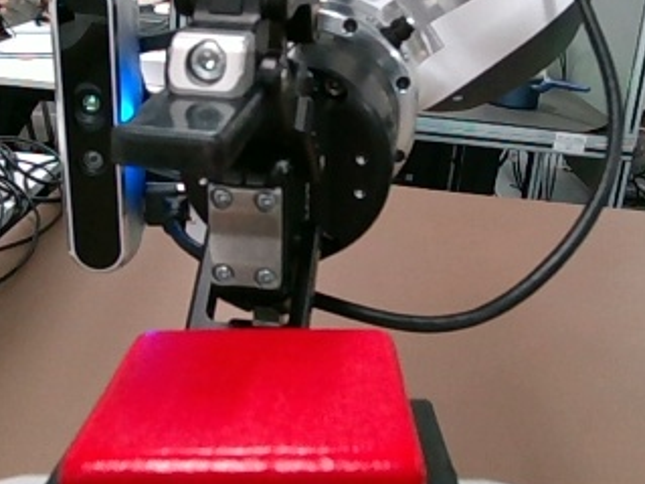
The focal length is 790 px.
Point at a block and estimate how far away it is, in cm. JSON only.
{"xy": [243, 460], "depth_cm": 10.5}
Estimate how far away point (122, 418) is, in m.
0.117
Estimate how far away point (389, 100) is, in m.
0.293
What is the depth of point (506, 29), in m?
0.330
